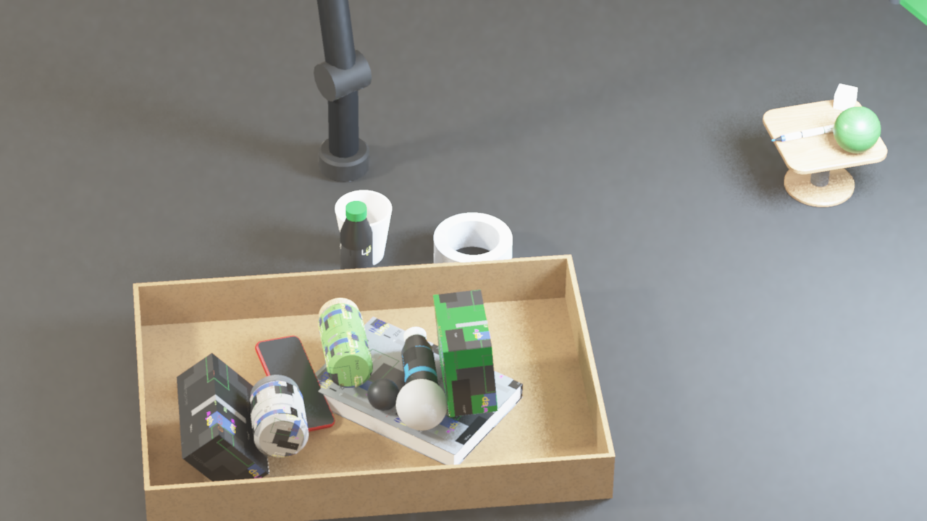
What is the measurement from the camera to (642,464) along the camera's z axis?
4.149 meters

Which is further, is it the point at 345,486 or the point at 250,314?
the point at 250,314

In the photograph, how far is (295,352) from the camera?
13.860ft

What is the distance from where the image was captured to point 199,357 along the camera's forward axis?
14.082 ft

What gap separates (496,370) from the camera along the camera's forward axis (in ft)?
14.041

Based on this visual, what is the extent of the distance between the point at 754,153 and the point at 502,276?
19.95 inches

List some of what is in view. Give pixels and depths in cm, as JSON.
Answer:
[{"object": "phone", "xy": [301, 372], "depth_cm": 421.1}, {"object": "box", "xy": [218, 422], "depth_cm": 402.9}]

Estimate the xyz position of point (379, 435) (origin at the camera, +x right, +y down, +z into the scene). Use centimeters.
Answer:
(-11.1, 23.1, 418.1)

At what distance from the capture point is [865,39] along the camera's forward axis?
486.6cm

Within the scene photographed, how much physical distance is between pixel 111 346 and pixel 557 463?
2.193ft

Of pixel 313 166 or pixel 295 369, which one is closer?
pixel 295 369

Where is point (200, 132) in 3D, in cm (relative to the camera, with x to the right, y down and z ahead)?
(-38.7, -18.8, 467.1)

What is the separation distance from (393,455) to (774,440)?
0.504 meters

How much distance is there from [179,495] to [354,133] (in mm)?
755

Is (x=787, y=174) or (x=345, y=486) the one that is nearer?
(x=345, y=486)

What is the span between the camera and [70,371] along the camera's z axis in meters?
4.273

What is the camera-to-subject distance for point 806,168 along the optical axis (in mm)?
4471

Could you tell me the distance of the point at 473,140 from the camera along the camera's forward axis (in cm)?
466.5
